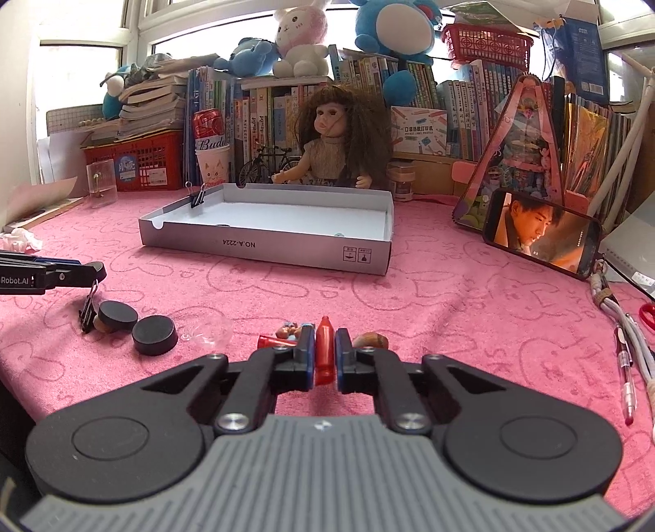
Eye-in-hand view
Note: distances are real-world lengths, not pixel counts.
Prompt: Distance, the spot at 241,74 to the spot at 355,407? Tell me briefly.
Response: ~75.2 centimetres

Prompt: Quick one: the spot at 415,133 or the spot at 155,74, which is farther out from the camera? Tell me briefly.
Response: Farther: the spot at 155,74

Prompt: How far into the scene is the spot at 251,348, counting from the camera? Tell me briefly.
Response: That's 19.6 centimetres.

